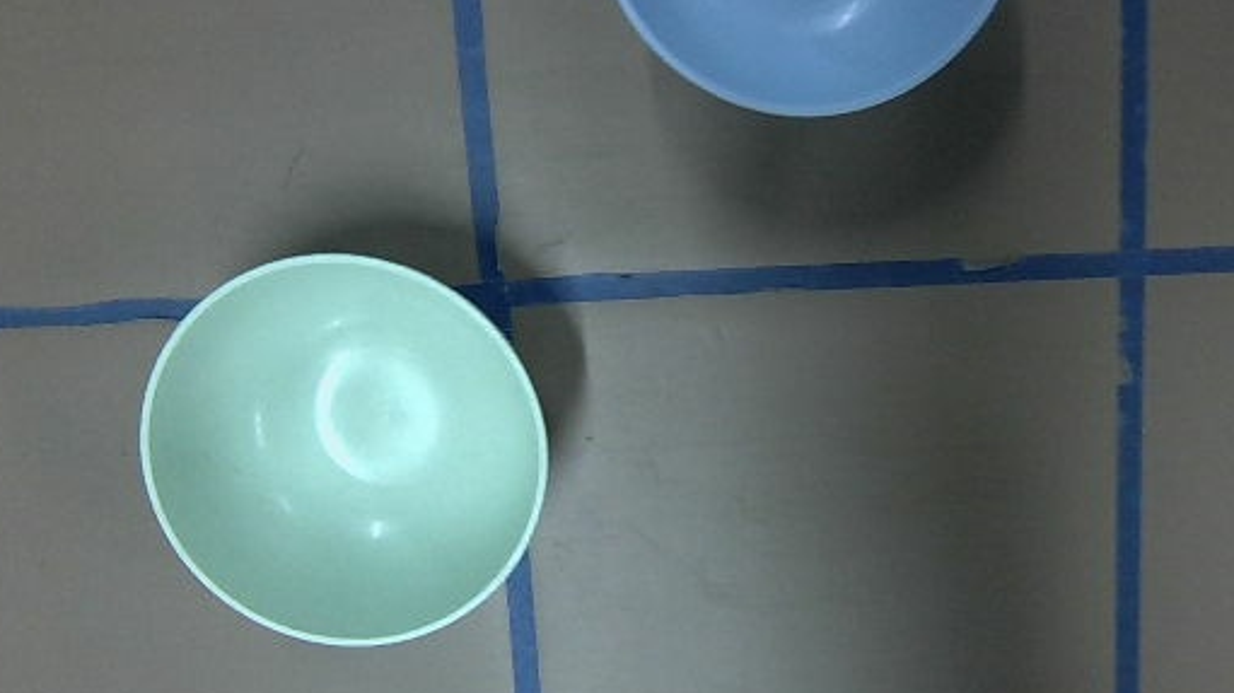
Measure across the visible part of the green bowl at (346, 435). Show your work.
Real span ≈ 13.7 cm
Opposite edges: (158, 357), (528, 542)
Span in pixels = √((528 − 158)² + (542 − 357)²) = 414 px
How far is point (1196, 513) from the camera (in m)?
0.442
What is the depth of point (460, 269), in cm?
42.3
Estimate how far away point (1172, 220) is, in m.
0.423
